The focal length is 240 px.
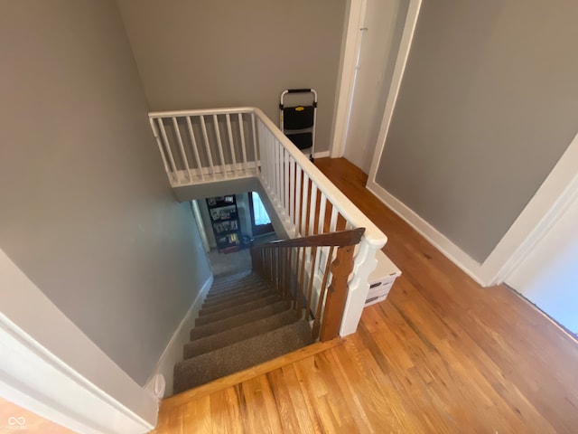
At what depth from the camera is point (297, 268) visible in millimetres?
1541

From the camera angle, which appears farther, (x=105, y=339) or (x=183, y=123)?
(x=183, y=123)

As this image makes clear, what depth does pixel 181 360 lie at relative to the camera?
1677mm

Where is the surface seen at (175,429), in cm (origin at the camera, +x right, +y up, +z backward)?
(-51, -95, -105)

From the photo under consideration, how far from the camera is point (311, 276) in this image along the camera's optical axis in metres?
1.34

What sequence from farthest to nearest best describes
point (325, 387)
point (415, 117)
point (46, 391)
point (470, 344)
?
point (415, 117), point (470, 344), point (325, 387), point (46, 391)

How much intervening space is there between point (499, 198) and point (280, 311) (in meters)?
1.80

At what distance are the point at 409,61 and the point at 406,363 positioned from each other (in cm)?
230

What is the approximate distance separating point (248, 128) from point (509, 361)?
287 cm

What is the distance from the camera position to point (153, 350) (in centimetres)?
137

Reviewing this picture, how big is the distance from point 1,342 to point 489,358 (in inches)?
81.6

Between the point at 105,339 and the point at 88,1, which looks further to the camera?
the point at 88,1

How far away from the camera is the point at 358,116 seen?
3.00 metres

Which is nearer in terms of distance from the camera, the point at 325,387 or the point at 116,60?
the point at 325,387

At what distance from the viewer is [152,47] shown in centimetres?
201

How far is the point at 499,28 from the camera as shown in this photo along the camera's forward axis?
4.66 ft

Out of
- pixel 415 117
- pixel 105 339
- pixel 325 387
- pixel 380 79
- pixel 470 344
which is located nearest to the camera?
pixel 105 339

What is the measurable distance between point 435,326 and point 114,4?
3160mm

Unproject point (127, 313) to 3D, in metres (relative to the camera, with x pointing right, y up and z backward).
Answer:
(-0.79, -0.47, -1.16)

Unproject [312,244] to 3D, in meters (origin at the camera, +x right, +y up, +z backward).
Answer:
(0.11, -0.13, -1.10)

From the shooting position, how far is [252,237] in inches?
199

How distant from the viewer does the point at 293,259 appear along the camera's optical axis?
6.10 ft

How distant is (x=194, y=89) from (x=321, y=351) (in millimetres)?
2495
